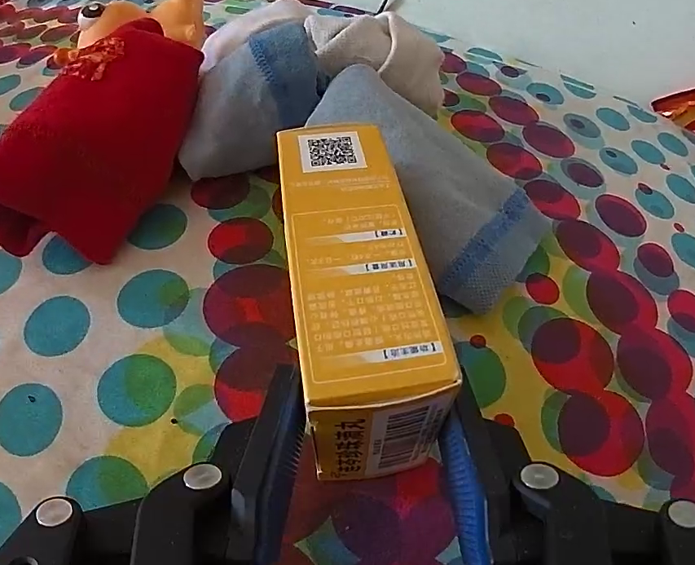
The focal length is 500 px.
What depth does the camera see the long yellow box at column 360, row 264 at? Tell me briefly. Roughly 10.8 centimetres from the viewpoint.
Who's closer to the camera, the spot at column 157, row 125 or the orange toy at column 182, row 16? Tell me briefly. Should be the spot at column 157, row 125.
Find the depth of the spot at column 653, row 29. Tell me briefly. 25.0 centimetres, roughly.
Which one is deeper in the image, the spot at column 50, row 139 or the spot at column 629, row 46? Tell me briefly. The spot at column 629, row 46, I'd say.
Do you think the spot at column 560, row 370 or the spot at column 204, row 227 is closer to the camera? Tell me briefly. The spot at column 560, row 370, I think.
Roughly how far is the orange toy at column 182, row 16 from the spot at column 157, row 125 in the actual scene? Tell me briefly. Somewhere around 9.0 centimetres.
